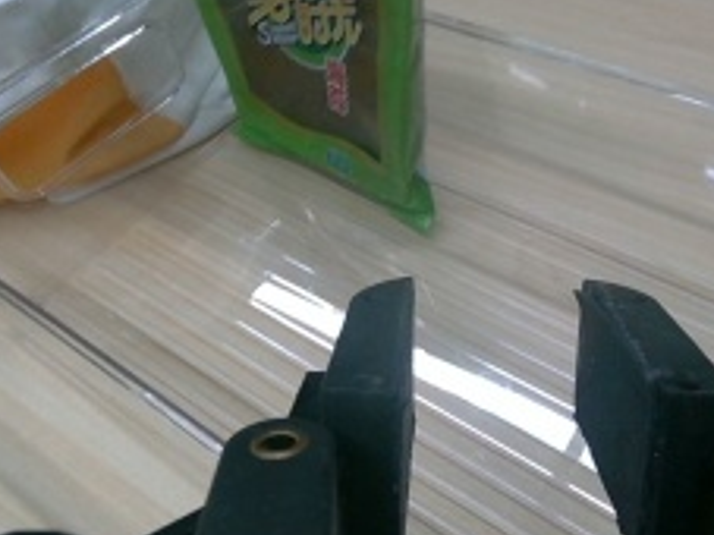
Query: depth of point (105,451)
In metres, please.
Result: 0.240 m
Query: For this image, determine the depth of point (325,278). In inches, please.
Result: 10.6 in
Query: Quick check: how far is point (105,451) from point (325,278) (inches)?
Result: 3.9 in
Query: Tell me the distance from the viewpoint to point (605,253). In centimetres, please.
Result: 25.4 cm
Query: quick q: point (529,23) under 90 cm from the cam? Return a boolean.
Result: true
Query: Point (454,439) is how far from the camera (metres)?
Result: 0.217 m
